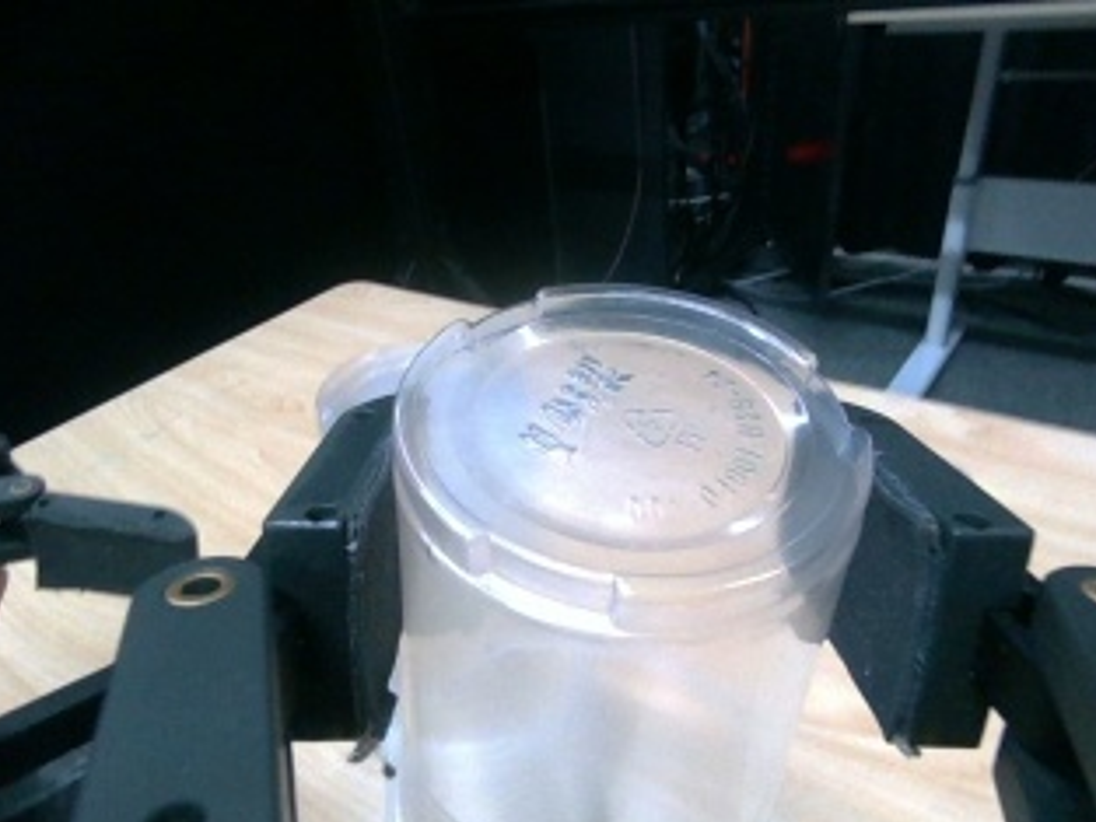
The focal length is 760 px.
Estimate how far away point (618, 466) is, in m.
0.078
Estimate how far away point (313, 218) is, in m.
1.369
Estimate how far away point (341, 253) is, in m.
1.439
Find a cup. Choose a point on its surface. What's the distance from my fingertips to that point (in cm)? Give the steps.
Where the fingertips would meet: at (591, 463), depth ≈ 11.2 cm
Cup: at (632, 456), depth ≈ 7.9 cm
Forward = object depth - fingertip depth = 7.9 - 11.2 = -3.3 cm
Right of the fingertips ≈ 0.2 cm
Down from the fingertips ≈ -0.3 cm
Total distance = √(forward² + right² + down²) = √((-3.3)² + 0.2² + (-0.3)²) = 3.3 cm
